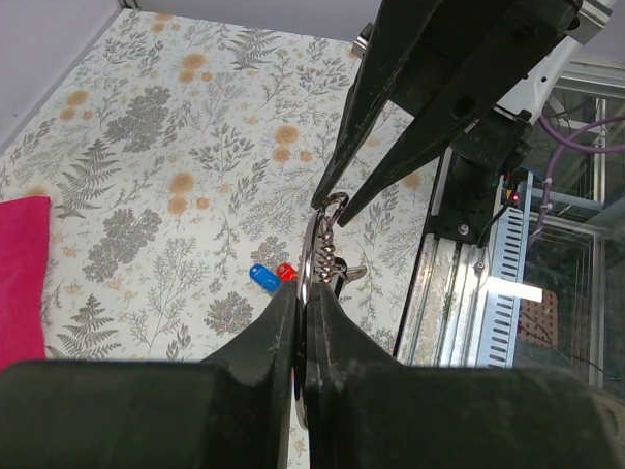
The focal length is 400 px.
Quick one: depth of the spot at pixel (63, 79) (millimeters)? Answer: 759 mm
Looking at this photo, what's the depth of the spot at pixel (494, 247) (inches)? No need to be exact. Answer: 21 in
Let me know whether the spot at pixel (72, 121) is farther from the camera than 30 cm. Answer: yep
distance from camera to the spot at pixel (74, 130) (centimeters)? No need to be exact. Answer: 69 cm
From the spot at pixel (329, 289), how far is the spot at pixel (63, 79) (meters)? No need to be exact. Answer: 0.85 m
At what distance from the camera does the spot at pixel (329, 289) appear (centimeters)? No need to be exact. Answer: 13 cm
